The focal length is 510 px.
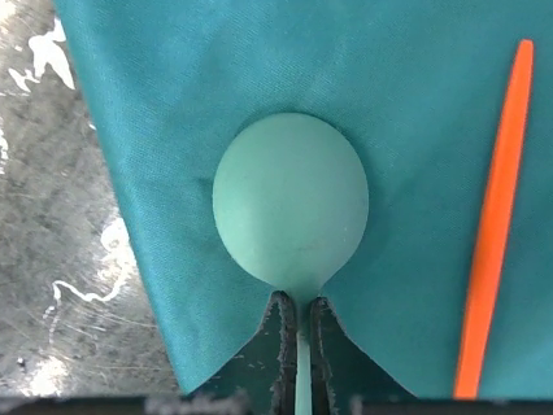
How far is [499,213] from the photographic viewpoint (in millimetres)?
141

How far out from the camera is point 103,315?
6.39 inches

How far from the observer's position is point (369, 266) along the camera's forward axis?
0.498 feet

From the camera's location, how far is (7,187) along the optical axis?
147 mm

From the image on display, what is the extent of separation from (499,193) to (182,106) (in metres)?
0.089

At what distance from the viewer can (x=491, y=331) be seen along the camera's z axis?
161 millimetres

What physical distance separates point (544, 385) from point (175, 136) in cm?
15.0

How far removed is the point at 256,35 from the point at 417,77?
42 mm

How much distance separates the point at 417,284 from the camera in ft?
0.506

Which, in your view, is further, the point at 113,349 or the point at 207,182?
the point at 113,349

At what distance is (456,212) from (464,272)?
0.021 meters

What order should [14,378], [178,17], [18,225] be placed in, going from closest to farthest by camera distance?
[178,17] → [18,225] → [14,378]

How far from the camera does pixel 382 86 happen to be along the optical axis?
5.22 inches

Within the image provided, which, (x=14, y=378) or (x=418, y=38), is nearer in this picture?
(x=418, y=38)

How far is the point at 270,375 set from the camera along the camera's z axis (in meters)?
0.084

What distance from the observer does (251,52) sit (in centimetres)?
13.0

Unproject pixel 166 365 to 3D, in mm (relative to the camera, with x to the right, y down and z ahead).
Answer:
(-36, 53, 169)

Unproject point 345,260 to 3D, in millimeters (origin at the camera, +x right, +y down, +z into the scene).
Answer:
(19, 14, 137)

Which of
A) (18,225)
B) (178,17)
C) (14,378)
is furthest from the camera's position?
(14,378)

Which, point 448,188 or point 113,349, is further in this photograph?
point 113,349

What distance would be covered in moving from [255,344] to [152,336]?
0.250 ft

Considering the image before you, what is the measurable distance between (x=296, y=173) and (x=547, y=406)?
0.327 feet

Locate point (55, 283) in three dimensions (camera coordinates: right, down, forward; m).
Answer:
(-0.067, 0.023, 0.158)
